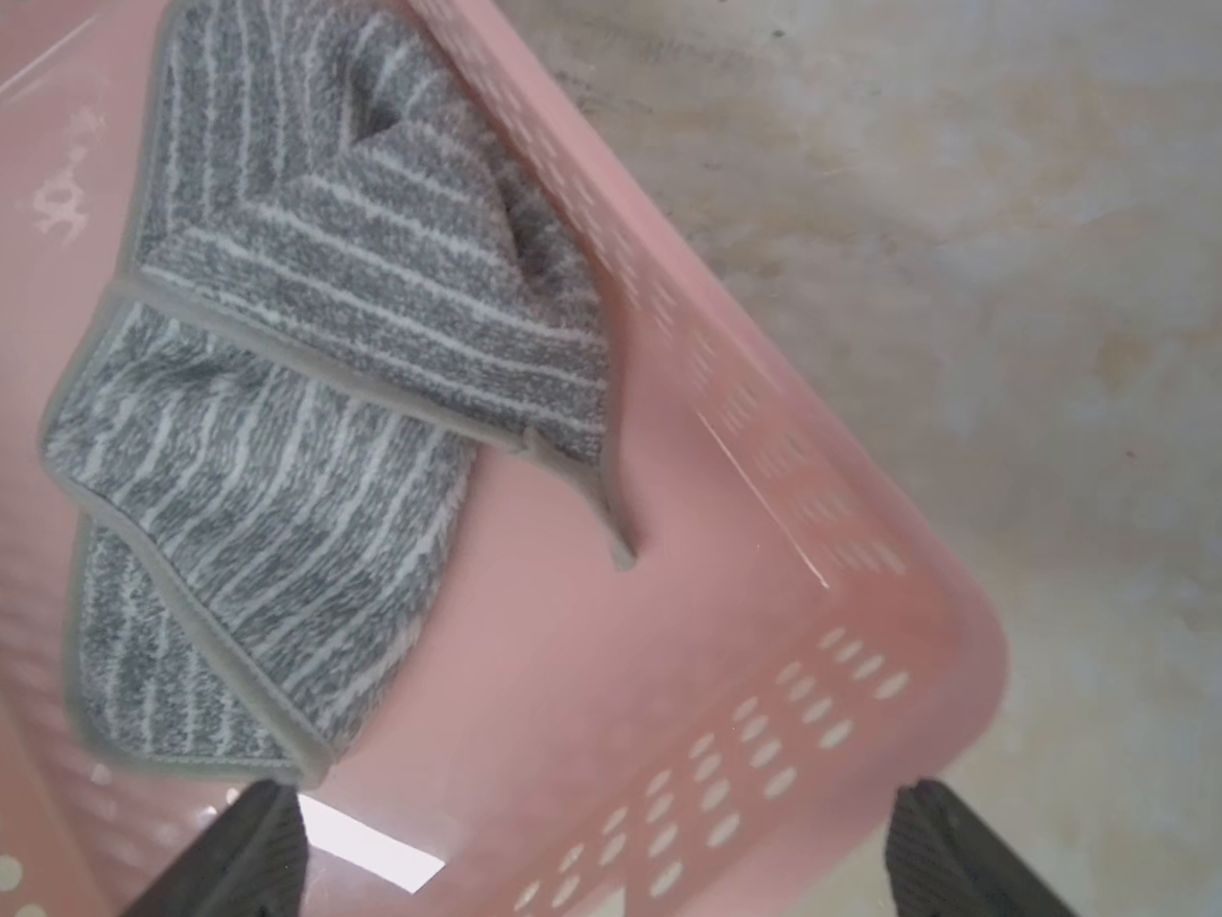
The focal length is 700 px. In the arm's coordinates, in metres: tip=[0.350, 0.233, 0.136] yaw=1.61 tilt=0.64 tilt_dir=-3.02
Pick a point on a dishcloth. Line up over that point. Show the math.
Dishcloth: at (299, 401)
Going straight down, the gripper lands at: (647, 629)
Offset right in the image ≈ -0.104 m
Offset up in the image ≈ 0.062 m
Image right, in the arm's axes = (cos(yaw), sin(yaw)) = (cos(1.61), sin(1.61)) = (-0.039, 0.999)
Image up, in the arm's axes = (-sin(yaw), cos(yaw)) = (-0.999, -0.039)
Move = offset right * image right + offset up * image up = -0.104 * (-0.039, 0.999) + 0.062 * (-0.999, -0.039) = (-0.058, -0.106) m
Goal = tip + move = (0.350, 0.233) + (-0.058, -0.106) = (0.292, 0.127) m
Length of the move = sqrt((-0.058)^2 + (-0.106)^2) = 0.121 m
Lined up to begin with (within 0.02 m)? 0.121 >= 0.02, so no
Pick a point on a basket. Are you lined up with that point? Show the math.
Basket: at (713, 335)
Going straight down, the gripper lands at: (647, 629)
Offset right in the image ≈ 0.016 m
Offset up in the image ≈ 0.066 m
Image right, in the arm's axes = (cos(yaw), sin(yaw)) = (cos(1.61), sin(1.61)) = (-0.039, 0.999)
Image up, in the arm's axes = (-sin(yaw), cos(yaw)) = (-0.999, -0.039)
Move = offset right * image right + offset up * image up = 0.016 * (-0.039, 0.999) + 0.066 * (-0.999, -0.039) = (-0.067, 0.013) m
Goal = tip + move = (0.350, 0.233) + (-0.067, 0.013) = (0.283, 0.246) m
Length of the move = sqrt((-0.067)^2 + 0.013^2) = 0.068 m
Lined up (within 0.02 m)? 0.068 >= 0.02, so no
